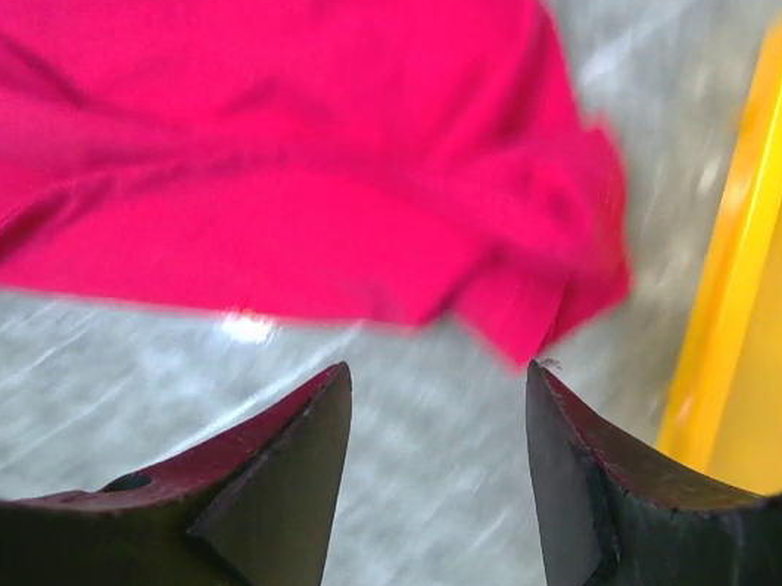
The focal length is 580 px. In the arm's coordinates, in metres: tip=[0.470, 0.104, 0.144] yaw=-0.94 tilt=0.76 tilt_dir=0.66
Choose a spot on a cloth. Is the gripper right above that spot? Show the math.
Cloth: at (315, 139)
Going straight down, the gripper lands at: (452, 319)
Error right in the image ≈ -0.061 m
Error up in the image ≈ 0.079 m
Image right, in the arm's axes = (cos(yaw), sin(yaw)) = (cos(-0.94), sin(-0.94)) = (0.590, -0.808)
Image up, in the arm's axes = (-sin(yaw), cos(yaw)) = (0.808, 0.590)
Move = error right × image right + error up × image up = -0.061 × (0.590, -0.808) + 0.079 × (0.808, 0.590) = (0.028, 0.096) m
New position = tip + move = (0.470, 0.104) + (0.028, 0.096) = (0.498, 0.200) m
Length of the move = √(0.028² + 0.096²) = 0.100 m
Lined up (within 0.02 m)? 0.100 ≥ 0.02, so no
